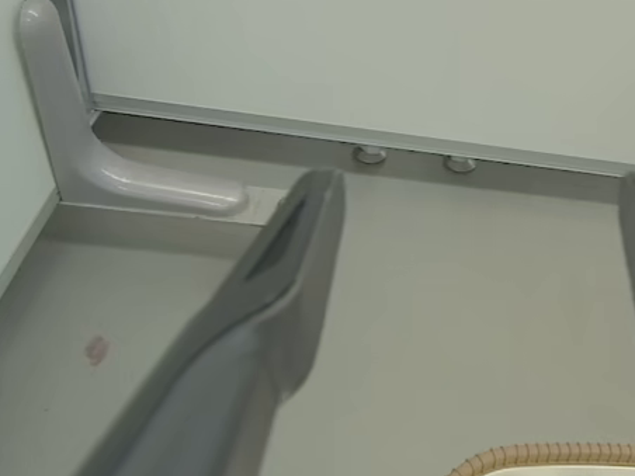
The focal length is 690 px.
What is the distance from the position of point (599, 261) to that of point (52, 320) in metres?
0.527

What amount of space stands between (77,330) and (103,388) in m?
0.064

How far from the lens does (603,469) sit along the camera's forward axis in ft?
1.337

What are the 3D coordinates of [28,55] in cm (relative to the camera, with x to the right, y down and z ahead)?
(-20.2, -13.2, 52.1)

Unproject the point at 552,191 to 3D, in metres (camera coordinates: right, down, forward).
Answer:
(0.280, -0.053, 0.780)

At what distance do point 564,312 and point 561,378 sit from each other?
0.077m

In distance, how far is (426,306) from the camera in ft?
2.167

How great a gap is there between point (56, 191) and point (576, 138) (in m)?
0.498

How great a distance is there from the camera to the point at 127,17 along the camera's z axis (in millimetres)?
651

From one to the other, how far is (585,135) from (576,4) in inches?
6.20

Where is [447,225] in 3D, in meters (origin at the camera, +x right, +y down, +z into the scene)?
(0.142, -0.013, 0.734)

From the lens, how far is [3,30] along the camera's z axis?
1.624ft

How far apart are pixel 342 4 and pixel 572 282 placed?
1.192 ft

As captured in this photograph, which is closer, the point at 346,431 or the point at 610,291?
the point at 346,431

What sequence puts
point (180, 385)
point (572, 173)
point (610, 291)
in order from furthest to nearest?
point (572, 173)
point (610, 291)
point (180, 385)

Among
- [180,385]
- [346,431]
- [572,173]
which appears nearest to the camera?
[180,385]

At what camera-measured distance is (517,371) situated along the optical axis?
611mm

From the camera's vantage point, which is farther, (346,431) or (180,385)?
(346,431)

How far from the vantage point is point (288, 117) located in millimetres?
715

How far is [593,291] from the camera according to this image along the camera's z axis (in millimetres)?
675

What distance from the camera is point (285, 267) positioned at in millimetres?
87

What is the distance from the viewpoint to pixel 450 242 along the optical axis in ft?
2.352
